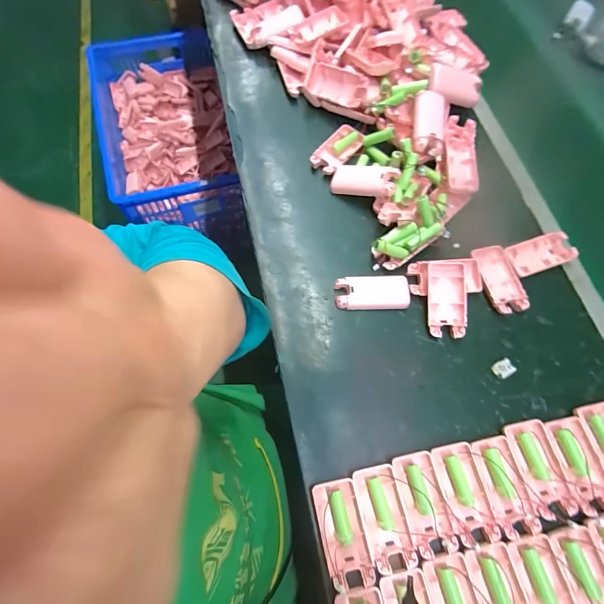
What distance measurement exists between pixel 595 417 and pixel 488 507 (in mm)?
168

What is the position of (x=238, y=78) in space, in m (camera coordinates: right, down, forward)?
(-0.112, -0.389, 0.588)

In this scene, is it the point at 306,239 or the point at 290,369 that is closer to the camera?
the point at 290,369

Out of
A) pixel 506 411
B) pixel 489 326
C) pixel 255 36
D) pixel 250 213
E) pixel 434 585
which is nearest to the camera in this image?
pixel 434 585

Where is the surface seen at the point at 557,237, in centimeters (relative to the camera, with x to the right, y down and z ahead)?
(34.9, -8.7, 46.1)

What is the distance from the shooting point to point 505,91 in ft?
2.211

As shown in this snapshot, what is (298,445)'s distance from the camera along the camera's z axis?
35.9cm

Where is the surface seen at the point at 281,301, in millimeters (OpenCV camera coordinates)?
(-27, 1, 421)

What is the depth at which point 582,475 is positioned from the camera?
0.350 metres

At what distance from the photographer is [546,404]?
38.6 centimetres

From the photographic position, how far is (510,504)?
345 millimetres

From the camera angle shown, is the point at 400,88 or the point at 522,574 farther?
the point at 400,88

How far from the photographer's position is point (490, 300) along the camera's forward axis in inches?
16.78

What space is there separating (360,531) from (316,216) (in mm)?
399

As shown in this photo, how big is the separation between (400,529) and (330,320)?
0.238 metres

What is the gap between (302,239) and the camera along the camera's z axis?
0.465 m

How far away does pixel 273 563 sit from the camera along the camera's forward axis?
1.140 ft

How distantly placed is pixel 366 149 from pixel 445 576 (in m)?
0.549

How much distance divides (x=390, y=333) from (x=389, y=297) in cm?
4.6

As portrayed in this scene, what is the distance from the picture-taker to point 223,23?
2.124 feet

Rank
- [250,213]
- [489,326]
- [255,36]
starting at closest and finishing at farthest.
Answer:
[489,326] < [250,213] < [255,36]

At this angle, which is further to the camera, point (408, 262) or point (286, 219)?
point (286, 219)

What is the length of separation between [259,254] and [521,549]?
1.456ft
